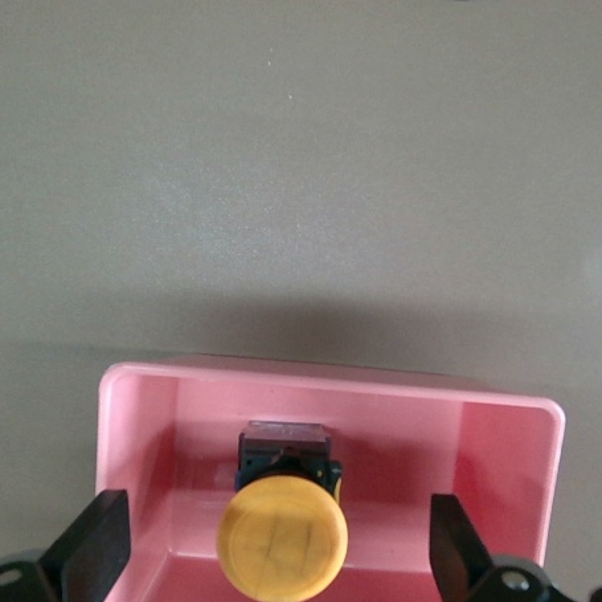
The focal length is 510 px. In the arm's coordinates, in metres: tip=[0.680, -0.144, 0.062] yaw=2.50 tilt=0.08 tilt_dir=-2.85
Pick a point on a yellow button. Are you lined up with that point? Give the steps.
Yellow button: pixel (282, 537)
Going straight down, the gripper lands at: (284, 505)
Error right in the picture ≈ -0.001 m
Error up in the picture ≈ -0.002 m
Picture right, in the arm's axes = (cos(yaw), sin(yaw)) = (cos(2.50), sin(2.50)) = (-0.801, 0.598)
Picture up, in the arm's axes = (-sin(yaw), cos(yaw)) = (-0.598, -0.801)
Move = error right · picture right + error up · picture up = -0.001 · (-0.801, 0.598) + (-0.002) · (-0.598, -0.801) = (0.002, 0.001) m
Goal = tip + move = (0.680, -0.144) + (0.002, 0.001) = (0.682, -0.143) m
Distance to move = √(0.002² + 0.001²) = 0.002 m
Lined up (within 0.02 m)? 0.002 < 0.02, so yes
